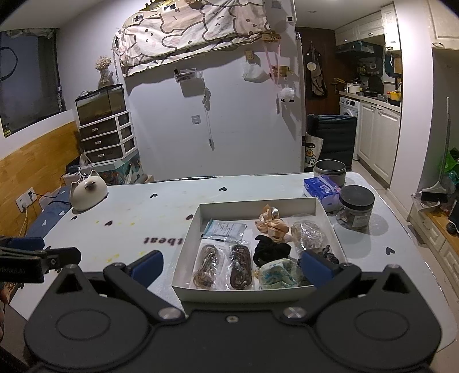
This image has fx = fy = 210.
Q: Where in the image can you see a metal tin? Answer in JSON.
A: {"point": [329, 170]}
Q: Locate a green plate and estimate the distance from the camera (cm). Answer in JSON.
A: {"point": null, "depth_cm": null}
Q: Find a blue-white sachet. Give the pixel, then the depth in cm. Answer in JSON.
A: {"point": [225, 229], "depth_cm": 54}
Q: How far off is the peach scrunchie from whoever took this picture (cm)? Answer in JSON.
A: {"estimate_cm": 50}
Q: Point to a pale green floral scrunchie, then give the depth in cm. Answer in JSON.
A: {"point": [279, 275], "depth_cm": 35}
